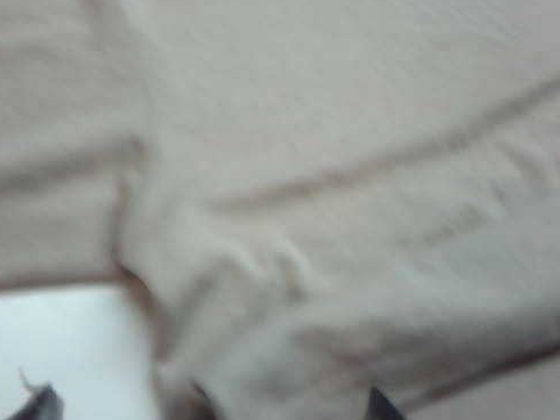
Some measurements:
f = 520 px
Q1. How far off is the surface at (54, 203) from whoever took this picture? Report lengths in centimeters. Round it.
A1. 22 centimeters

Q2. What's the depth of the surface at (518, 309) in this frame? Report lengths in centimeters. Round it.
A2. 26 centimeters

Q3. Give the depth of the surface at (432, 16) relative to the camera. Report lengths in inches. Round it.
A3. 13 inches

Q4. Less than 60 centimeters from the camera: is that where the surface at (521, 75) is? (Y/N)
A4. Y

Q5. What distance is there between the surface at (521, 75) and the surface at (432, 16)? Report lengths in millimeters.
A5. 66 millimeters

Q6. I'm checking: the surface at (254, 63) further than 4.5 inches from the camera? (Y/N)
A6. Y

